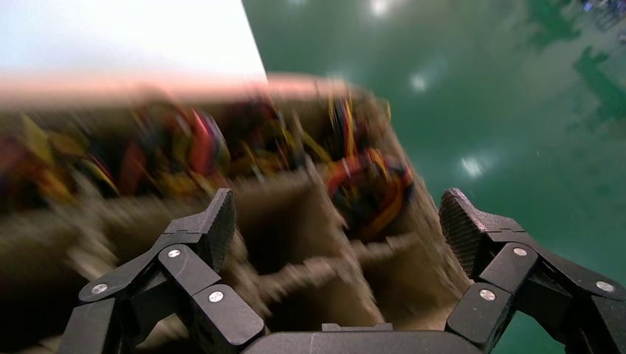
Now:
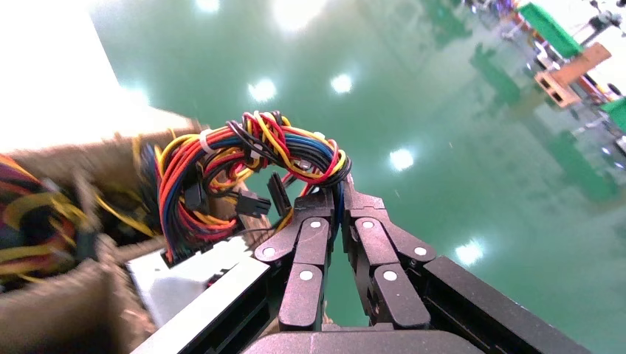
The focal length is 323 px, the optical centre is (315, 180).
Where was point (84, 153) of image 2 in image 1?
[302, 103]
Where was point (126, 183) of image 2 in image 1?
[317, 129]
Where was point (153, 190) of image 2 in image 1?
[342, 133]
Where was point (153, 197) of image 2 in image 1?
[342, 138]
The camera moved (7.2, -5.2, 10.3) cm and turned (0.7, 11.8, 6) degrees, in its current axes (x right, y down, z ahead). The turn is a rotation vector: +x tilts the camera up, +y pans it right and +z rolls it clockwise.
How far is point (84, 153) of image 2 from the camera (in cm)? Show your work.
Same point in image 1: (302, 103)
Lens distortion: small
Corrected for the turn = (302, 103) rotated by (-0.7, -11.8, -6) degrees = (226, 110)
Parallax in x = 226 - 84 = 142 px
Pixels from centre = 226 - 315 = -89 px
Depth = (focal length * move right - pixels from centre * move ahead) / parallax = (323 * 7.2 - (-89) * 10.3) / 142 = (2325.6 - (-916.7)) / 142 = 3242.3 / 142 = 22.8 cm
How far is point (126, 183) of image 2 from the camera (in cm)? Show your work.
Same point in image 1: (317, 129)
Lens distortion: small
Corrected for the turn = (317, 129) rotated by (-0.7, -11.8, -6) degrees = (244, 136)
Parallax in x = 244 - 126 = 118 px
Pixels from centre = 244 - 315 = -71 px
Depth = (focal length * move right - pixels from centre * move ahead) / parallax = (323 * 7.2 - (-71) * 10.3) / 118 = (2325.6 - (-731.3)) / 118 = 3056.9 / 118 = 25.9 cm
